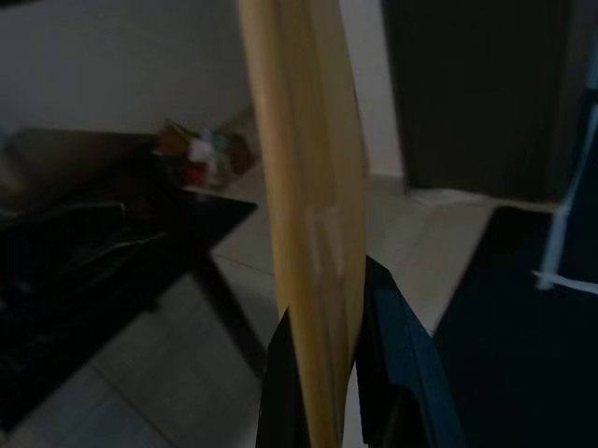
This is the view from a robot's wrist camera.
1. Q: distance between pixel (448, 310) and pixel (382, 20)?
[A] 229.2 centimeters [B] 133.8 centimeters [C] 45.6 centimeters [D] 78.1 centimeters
D
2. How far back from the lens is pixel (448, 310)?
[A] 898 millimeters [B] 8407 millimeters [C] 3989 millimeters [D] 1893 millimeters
A
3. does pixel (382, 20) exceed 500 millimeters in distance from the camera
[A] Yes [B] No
A
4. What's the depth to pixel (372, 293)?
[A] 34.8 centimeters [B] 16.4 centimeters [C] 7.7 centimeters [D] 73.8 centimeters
C
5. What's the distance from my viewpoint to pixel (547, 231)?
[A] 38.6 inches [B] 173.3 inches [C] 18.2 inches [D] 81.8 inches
A
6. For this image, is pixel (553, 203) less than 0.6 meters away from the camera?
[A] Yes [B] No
B
